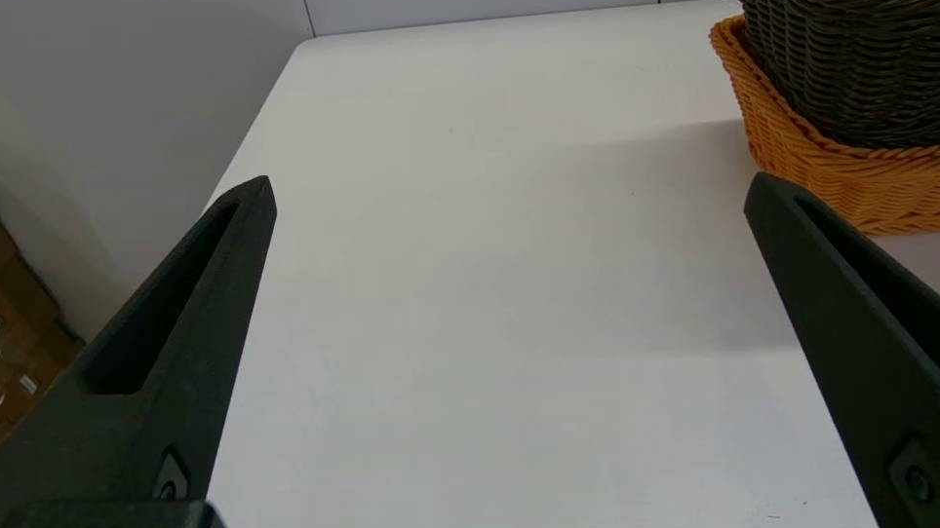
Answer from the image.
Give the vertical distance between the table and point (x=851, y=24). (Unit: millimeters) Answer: ~153 millimetres
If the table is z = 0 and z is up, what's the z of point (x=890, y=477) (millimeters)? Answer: ~210 millimetres
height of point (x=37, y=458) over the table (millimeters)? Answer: ~236 millimetres
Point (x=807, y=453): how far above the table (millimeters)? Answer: ~0 millimetres
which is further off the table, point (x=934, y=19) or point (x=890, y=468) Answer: Point (x=890, y=468)
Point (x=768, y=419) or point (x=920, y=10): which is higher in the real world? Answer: Point (x=920, y=10)
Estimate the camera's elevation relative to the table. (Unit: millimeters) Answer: ~292 millimetres
